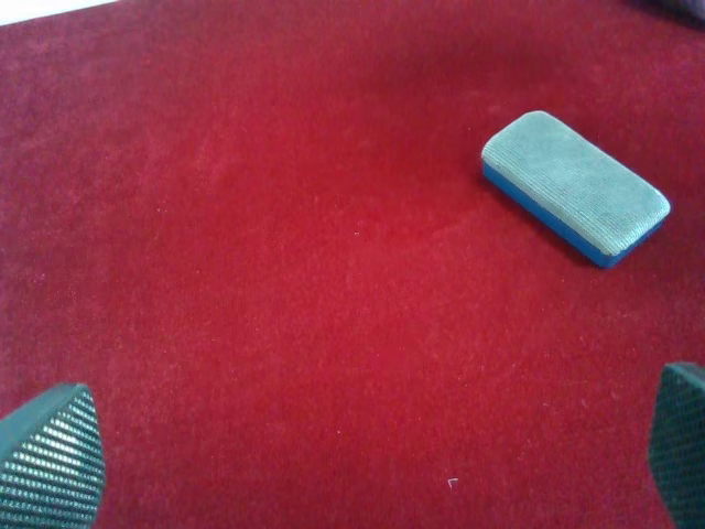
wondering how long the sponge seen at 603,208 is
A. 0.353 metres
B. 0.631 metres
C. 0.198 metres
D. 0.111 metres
D
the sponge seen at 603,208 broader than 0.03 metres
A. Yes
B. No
A
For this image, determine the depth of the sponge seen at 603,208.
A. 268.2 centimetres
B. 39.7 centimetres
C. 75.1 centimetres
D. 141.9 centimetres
B
